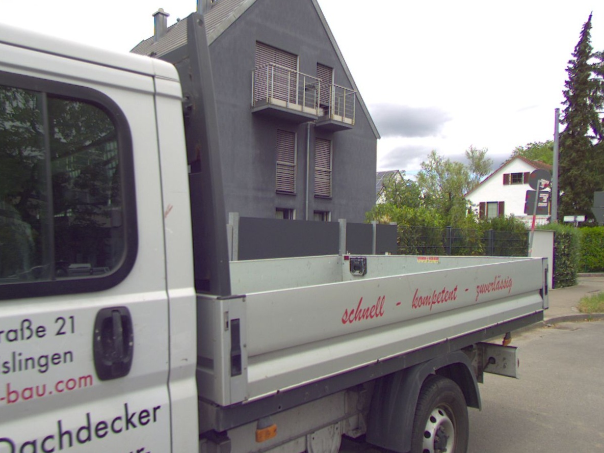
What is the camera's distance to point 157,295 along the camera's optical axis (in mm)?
3940

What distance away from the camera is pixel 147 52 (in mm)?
1604

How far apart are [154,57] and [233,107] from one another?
37cm

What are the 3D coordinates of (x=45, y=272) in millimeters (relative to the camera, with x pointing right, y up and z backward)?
(-1736, -297, -3206)

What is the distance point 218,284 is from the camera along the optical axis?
439cm

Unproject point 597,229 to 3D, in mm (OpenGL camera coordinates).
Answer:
(15833, -194, -30024)

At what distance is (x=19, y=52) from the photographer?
1.30 metres

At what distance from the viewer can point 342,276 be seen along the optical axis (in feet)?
18.6

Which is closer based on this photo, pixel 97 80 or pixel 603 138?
pixel 97 80

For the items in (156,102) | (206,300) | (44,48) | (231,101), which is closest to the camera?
(44,48)

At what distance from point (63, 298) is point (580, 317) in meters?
11.0

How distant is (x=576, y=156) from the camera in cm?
3191

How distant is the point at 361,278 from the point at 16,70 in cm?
456

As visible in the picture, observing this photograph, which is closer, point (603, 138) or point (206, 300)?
point (206, 300)

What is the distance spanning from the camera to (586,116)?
106 feet

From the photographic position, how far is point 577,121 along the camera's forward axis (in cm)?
3215

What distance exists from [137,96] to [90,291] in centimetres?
208

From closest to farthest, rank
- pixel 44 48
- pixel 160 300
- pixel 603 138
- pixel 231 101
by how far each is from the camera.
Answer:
pixel 44 48 → pixel 231 101 → pixel 160 300 → pixel 603 138

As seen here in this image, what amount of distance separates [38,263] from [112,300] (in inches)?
95.6

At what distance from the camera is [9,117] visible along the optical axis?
147cm

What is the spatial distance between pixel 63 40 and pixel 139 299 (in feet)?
8.88

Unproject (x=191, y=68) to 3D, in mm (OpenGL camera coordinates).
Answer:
(-393, 536, -1757)

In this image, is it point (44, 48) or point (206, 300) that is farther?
point (206, 300)
